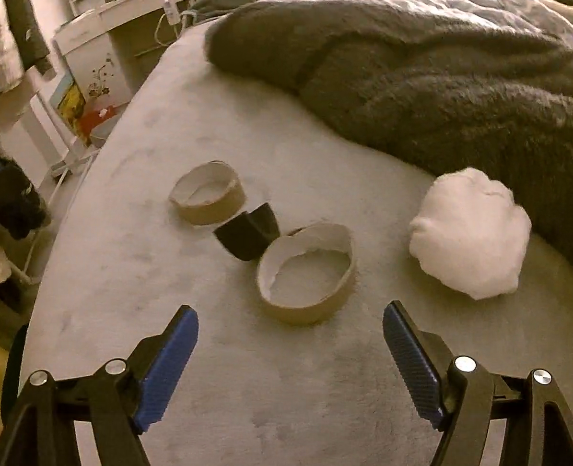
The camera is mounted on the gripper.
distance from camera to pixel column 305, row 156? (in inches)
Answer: 8.7 in
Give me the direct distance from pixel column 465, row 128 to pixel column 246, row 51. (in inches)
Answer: 9.6 in
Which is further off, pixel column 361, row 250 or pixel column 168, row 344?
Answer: Pixel column 361, row 250
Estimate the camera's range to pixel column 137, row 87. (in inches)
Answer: 54.0 in
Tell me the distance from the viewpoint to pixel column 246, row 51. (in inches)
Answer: 11.0 in
